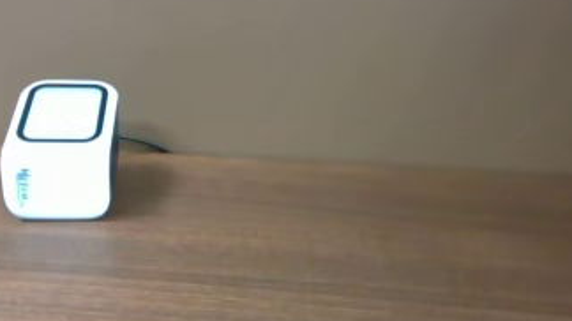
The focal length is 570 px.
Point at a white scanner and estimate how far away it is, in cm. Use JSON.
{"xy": [59, 145], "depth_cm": 47.6}
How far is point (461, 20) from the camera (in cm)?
56.0
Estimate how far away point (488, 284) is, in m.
0.435
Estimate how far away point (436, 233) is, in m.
0.500
